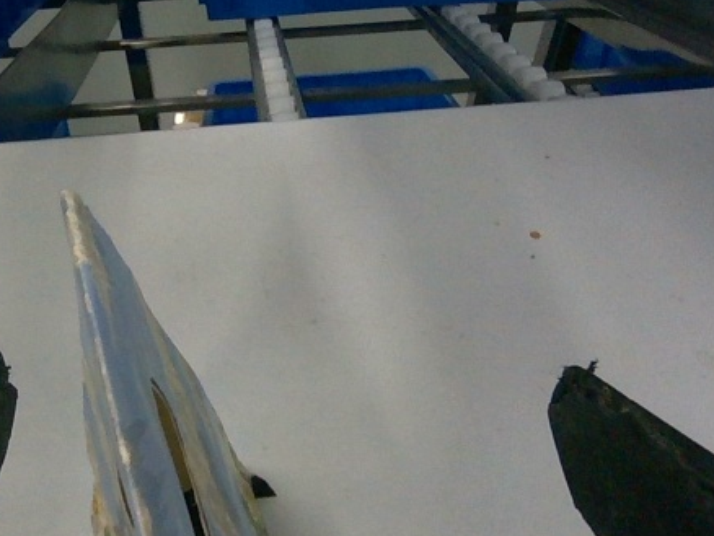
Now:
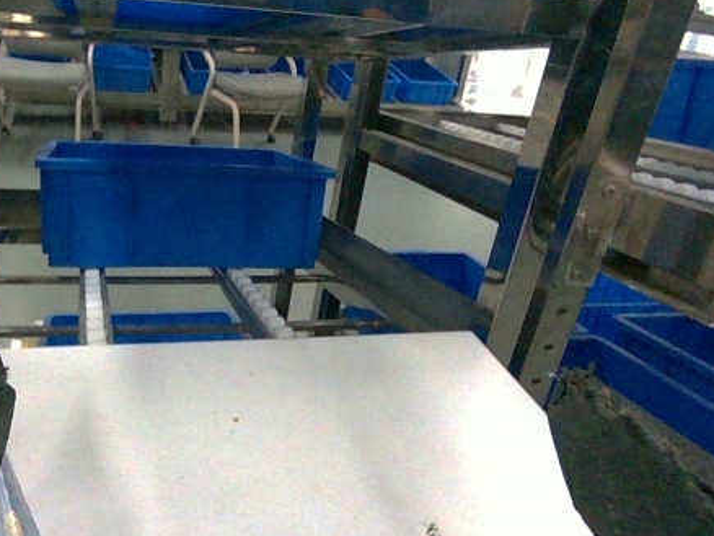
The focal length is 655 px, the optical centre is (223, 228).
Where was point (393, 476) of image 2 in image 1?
out of view
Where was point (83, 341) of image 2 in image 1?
[264, 114]
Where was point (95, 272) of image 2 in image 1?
[267, 24]
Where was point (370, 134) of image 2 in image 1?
out of view
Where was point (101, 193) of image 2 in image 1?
out of view
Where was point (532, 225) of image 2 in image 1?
out of view
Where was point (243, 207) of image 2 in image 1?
out of view
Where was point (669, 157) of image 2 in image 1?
out of view
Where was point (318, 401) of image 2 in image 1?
[672, 200]
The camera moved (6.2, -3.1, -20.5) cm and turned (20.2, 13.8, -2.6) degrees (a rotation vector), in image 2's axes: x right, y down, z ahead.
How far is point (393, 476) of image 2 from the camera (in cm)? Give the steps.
Match in image 1: out of view, so can't triangulate
Depth ~ 49.5 cm
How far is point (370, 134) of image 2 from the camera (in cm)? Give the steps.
Match in image 1: out of view, so can't triangulate
Depth ~ 128.1 cm
